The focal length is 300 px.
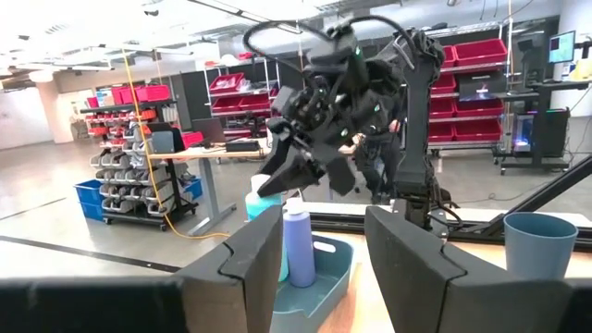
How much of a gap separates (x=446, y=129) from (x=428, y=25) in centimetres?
164.7

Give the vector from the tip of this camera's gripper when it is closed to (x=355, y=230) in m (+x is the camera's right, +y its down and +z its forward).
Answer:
(0.129, 0.131, 0.621)

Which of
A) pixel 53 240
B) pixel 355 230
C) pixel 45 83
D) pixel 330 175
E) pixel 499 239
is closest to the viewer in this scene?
pixel 330 175

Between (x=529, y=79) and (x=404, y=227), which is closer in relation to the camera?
(x=404, y=227)

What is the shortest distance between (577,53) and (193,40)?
5.27 metres

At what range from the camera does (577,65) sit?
2993mm

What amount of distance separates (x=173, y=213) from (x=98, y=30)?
11.844ft

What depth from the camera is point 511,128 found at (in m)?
3.60

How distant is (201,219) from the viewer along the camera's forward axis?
10.125ft

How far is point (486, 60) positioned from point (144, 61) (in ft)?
17.27

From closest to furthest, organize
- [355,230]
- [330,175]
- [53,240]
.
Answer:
[330,175]
[355,230]
[53,240]

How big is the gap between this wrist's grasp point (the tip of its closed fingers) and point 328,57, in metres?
0.30

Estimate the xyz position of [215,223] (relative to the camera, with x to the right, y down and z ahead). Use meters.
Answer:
(-0.841, 0.546, 3.014)

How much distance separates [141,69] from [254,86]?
2.08 meters

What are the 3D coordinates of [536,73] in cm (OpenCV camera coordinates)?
(284.9, -114.7, 355.2)

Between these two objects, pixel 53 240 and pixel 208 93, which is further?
pixel 208 93

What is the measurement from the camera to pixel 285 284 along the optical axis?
0.56 m

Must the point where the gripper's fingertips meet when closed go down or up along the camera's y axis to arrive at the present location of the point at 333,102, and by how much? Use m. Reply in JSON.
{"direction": "up", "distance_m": 0.105}

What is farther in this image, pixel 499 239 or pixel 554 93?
pixel 554 93

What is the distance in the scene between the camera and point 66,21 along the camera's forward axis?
4374 mm

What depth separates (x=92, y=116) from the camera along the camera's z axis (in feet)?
10.22

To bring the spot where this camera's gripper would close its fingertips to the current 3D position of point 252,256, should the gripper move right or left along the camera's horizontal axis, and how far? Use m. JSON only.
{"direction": "left", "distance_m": 0.021}

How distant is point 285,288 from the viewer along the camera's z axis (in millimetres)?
548

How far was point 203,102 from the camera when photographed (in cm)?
528.8

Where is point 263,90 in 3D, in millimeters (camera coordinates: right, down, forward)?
(-575, -1284, 4870)

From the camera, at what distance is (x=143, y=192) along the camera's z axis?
2.90 m

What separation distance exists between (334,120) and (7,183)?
6455 millimetres
